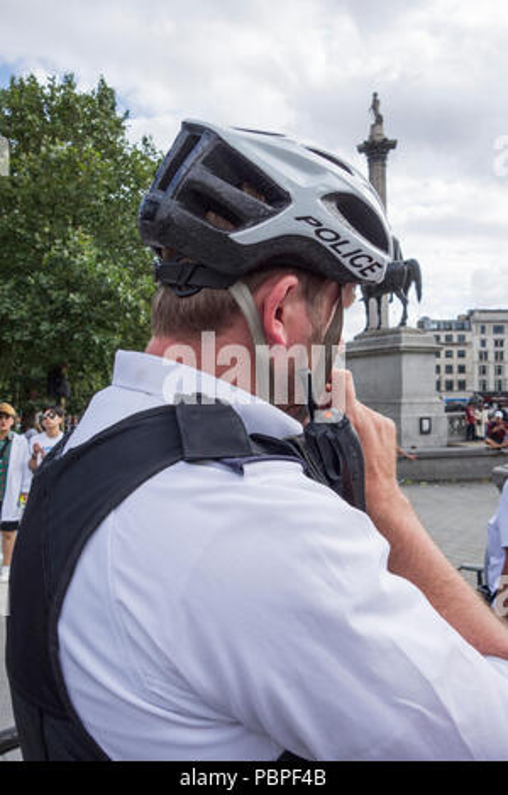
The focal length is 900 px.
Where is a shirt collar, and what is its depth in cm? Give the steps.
Location: (200, 383)
Endpoints: (115, 361), (302, 428)
Span in the image = sqrt((302 - 115)^2 + (428 - 361)^2) = 199 px
Physical span: about 21.5 cm
Depth = focal length * physical span / span in the image = 900 * 21.5 / 199 = 97.2 cm
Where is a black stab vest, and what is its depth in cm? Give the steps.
Location: (90, 504)
Endpoints: (5, 660), (236, 413)
Span in the image = sqrt((236 - 5)^2 + (660 - 413)^2) = 338 px
Physical span: about 33.9 cm
Depth = focal length * physical span / span in the image = 900 * 33.9 / 338 = 90.3 cm
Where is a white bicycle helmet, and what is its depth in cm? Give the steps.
Location: (261, 212)
Endpoints: (146, 198), (386, 225)
Span in the image = sqrt((386 - 146)^2 + (225 - 198)^2) = 242 px
Physical span: about 29.7 cm
Depth = focal length * physical span / span in the image = 900 * 29.7 / 242 = 110.5 cm
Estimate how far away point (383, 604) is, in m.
0.834
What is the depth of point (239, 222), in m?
1.081
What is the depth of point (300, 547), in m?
0.825
